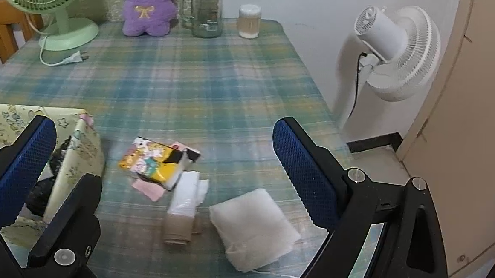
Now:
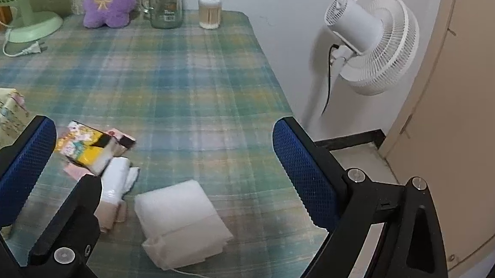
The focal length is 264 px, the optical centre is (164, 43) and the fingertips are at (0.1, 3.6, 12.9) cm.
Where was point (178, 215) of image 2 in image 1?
[254, 222]
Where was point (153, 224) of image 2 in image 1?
[232, 232]
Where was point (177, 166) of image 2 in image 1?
[242, 176]
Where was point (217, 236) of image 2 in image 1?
[287, 237]
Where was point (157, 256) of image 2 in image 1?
[242, 261]
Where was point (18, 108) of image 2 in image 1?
[89, 129]
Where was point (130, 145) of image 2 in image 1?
[195, 158]
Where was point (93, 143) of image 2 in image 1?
[165, 159]
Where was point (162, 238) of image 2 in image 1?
[244, 244]
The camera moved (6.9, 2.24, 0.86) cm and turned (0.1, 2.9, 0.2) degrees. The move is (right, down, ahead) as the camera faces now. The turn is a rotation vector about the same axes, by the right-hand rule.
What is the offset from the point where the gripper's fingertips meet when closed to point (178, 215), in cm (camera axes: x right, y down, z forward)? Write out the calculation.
Match in image 1: (254, 222)
Lens distortion: too large to triangulate
Depth ≈ 21.0 cm
Right of the camera ≈ 1.4 cm
Down from the camera ≈ 16.2 cm
Offset = (right, down, depth) − fingertips = (1.4, 16.2, 21.0) − (0.1, 3.6, 12.9) = (1.3, 12.6, 8.1) cm
Would the fingertips close on that exact spot? no
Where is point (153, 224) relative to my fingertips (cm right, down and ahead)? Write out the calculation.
Match in image 1: (232, 232)
Lens distortion: too large to triangulate
Depth ≈ 20.3 cm
Right of the camera ≈ -1.0 cm
Down from the camera ≈ 16.8 cm
Offset = (right, down, depth) − fingertips = (-1.0, 16.8, 20.3) − (0.1, 3.6, 12.9) = (-1.1, 13.2, 7.4) cm
Would the fingertips close on that exact spot? no
